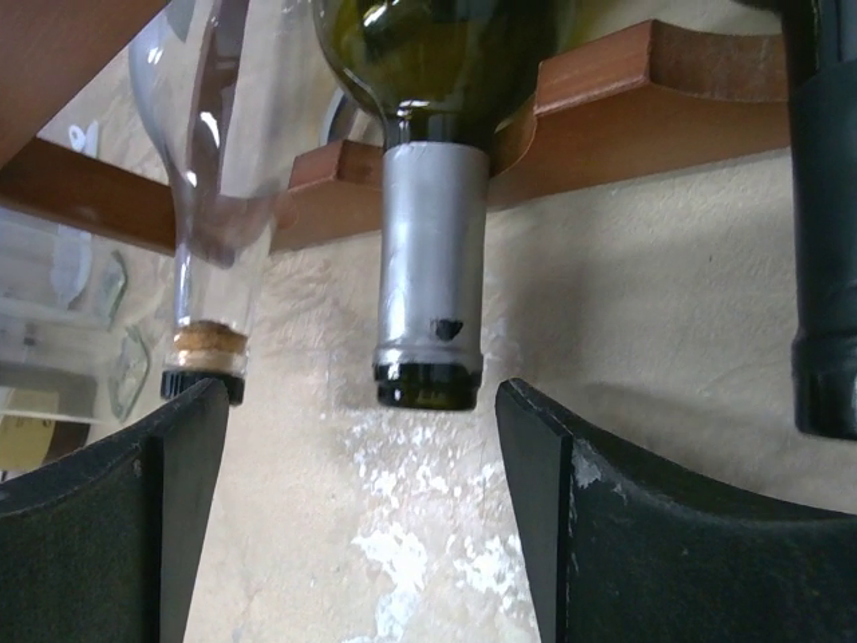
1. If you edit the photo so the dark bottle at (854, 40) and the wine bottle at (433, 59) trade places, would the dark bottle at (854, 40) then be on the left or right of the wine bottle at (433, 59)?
left
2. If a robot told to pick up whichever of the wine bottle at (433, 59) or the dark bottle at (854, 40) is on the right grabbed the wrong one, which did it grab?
the wine bottle
